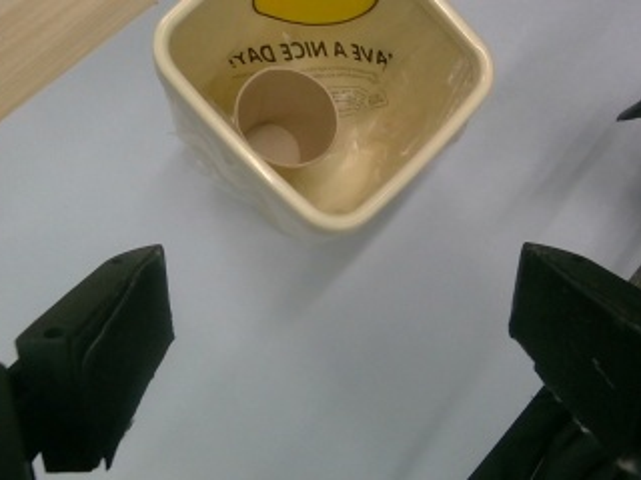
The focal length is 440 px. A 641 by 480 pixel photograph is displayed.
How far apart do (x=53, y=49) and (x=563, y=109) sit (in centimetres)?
47.8

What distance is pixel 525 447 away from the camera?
414mm

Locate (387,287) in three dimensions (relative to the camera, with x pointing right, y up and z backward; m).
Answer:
(0.059, -0.042, -0.392)

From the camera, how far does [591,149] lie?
0.445 metres

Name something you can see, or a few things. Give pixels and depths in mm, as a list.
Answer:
- brown paper cup [285, 119]: 364 mm

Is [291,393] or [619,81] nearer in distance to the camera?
[291,393]

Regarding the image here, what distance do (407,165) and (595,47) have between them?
1.143ft

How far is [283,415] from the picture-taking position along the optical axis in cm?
36.3

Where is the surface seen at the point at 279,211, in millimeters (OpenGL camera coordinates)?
(-26, 18, -267)

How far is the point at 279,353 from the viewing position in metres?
0.367

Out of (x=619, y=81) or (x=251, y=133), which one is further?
(x=619, y=81)

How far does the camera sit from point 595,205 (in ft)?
1.449

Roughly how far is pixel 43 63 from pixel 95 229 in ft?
0.494

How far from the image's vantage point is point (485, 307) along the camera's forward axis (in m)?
0.410

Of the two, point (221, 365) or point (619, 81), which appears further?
point (619, 81)

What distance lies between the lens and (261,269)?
1.212 feet

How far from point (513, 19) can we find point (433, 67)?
20.7 centimetres

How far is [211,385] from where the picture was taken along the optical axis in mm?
353
